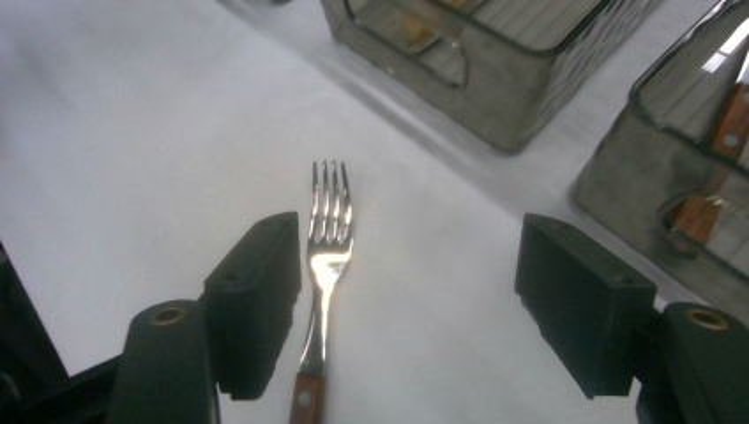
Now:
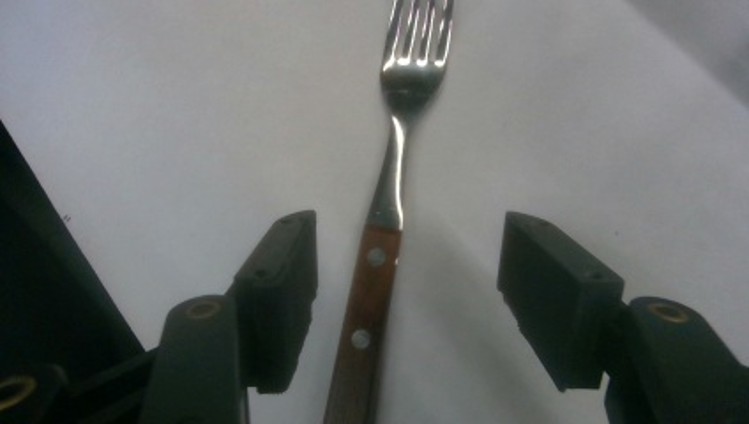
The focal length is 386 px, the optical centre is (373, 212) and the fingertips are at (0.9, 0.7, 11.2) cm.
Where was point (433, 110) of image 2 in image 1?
[346, 275]
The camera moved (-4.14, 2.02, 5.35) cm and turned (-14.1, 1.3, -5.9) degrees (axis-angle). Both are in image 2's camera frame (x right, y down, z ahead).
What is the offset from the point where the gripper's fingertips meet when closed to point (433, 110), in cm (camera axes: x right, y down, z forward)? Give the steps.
In image 1: (346, 275)
Lens distortion: small
Without the rotation = (346, 275) rotated by (14.1, -1.3, 5.9) degrees = (336, 176)
Shift in x = 336 - 433 = -97 px
Pixels from centre = 336 - 373 = -37 px
Depth = (focal length × move right - pixels from centre × move ahead) / shift = (386 × (-4.14) - (-37) × 5.35) / (-97) = (-1598.04 - (-197.95)) / (-97) = -1400.09 / (-97) = 14.4 cm
Right of the camera = (x - centre x) × depth / focal length = (433 - 373) × 14.4 / 386 = 2.2 cm
Down from the camera = (y - centre y) × depth / focal length = (110 - 212) × 14.4 / 386 = -3.8 cm
From the fingertips = (right, down, depth) - fingertips = (2.2, -3.8, 14.4) - (0.9, 0.7, 11.2) = (1.3, -4.5, 3.2) cm
Between the fingers? no
